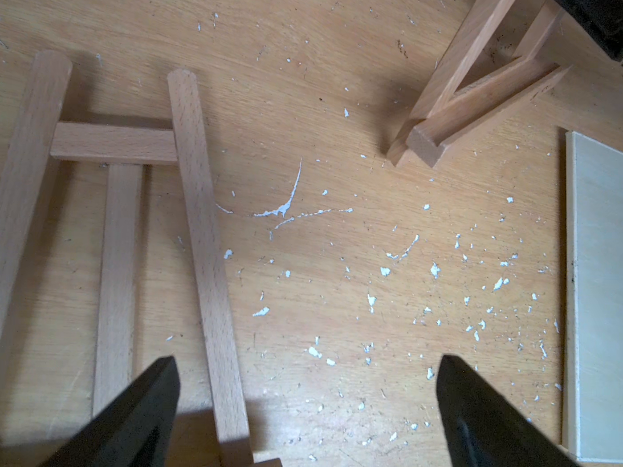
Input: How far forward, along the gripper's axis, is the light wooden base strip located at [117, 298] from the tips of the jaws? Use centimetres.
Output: 7.2
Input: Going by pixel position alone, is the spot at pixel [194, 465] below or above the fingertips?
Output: below
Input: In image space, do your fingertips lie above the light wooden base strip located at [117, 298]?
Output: no
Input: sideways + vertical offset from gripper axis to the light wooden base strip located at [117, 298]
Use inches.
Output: 4.3 to the left / 1.5 down
